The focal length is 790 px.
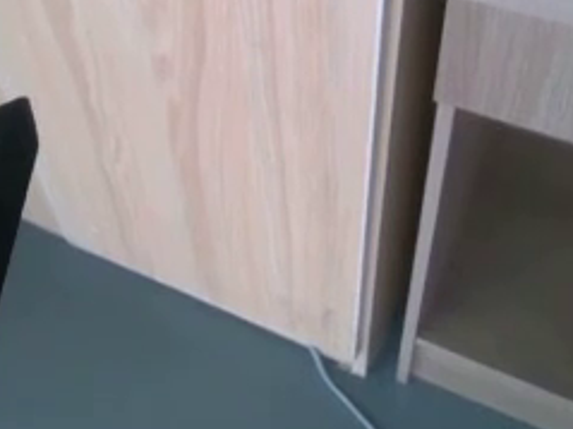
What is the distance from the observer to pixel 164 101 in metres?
0.743

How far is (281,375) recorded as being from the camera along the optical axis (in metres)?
1.055

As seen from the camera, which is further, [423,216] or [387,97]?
[423,216]

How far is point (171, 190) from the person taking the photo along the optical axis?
2.834ft

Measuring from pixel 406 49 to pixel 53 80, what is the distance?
386 mm

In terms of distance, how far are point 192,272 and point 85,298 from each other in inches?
8.24

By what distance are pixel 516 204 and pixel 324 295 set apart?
323mm

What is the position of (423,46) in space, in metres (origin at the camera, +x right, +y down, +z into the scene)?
(0.109, -0.132, 0.620)

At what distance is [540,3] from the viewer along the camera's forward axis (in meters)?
0.495

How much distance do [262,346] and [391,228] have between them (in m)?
0.351

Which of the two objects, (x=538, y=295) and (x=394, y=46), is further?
(x=538, y=295)

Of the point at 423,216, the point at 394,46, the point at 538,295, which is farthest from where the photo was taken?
the point at 538,295

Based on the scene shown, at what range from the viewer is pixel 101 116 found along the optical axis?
807 mm

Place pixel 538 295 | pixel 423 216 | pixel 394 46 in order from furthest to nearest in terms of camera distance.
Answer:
pixel 538 295 > pixel 423 216 > pixel 394 46

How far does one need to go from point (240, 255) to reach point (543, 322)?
0.377 metres

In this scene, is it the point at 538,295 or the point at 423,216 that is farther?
the point at 538,295

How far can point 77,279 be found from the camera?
1.130m

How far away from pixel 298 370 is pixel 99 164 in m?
0.388

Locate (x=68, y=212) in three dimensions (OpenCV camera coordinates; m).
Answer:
(-0.282, -0.002, 1.017)

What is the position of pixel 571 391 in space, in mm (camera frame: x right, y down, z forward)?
(328, 203, 939)

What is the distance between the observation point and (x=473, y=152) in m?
0.800

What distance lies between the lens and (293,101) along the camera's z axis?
66.8cm

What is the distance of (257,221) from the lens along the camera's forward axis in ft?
2.755
